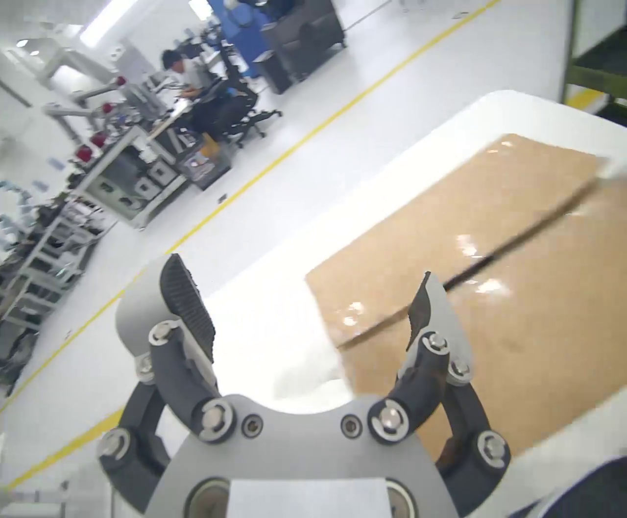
### Tell me how much more distant point 55,162 is than the box near 514,275. Answer in feet.
13.0 feet.

### Which one is less deep in the scene, point 80,314 or point 201,146?
Point 201,146.

### Estimate how far point 80,314 lies from the box near 514,275 in the physical scene. Answer in feet.
13.7 feet.

### I want to know how far point 317,401 is from the camera. Answer in feet.
1.3 feet.

### Which has more distance from the camera: point 410,12 or point 414,67?
Point 410,12.

### Compute the depth of point 278,38 in camera coordinates. Answer in feet.
8.8 feet.

### How far are point 201,146 and point 278,38 from each other, in feet?
5.4 feet.

